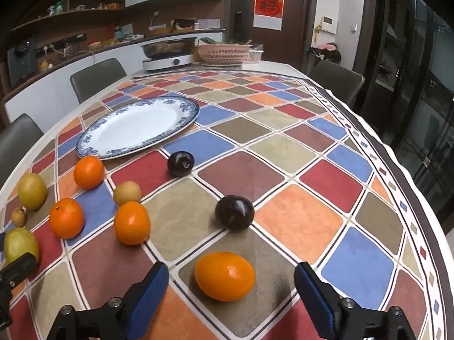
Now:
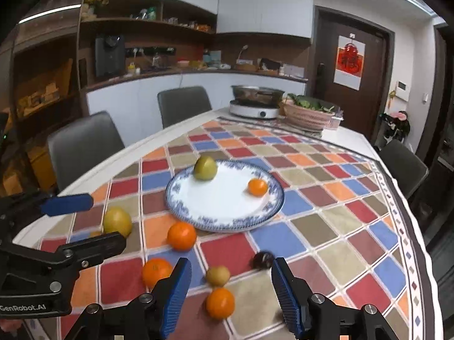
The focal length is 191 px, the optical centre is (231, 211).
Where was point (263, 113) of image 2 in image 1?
[177, 61]
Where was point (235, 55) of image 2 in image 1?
[147, 24]
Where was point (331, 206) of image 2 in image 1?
[257, 110]
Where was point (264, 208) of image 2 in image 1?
[178, 123]
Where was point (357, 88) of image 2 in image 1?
[279, 28]
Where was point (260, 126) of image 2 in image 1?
[175, 73]
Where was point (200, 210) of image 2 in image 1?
[110, 146]
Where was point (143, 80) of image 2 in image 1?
[56, 71]
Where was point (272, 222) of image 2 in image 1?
[189, 133]
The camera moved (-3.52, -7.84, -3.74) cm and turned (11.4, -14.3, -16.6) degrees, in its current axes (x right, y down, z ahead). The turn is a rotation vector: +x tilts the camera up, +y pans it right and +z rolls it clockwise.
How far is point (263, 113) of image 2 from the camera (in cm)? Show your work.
In image 1: (177, 61)
Lens distortion: too large to triangulate
Depth by eye ≈ 74.5 cm
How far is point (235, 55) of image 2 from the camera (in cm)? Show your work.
In image 1: (147, 24)
Lens distortion: too large to triangulate
Depth by eye ≈ 169.1 cm
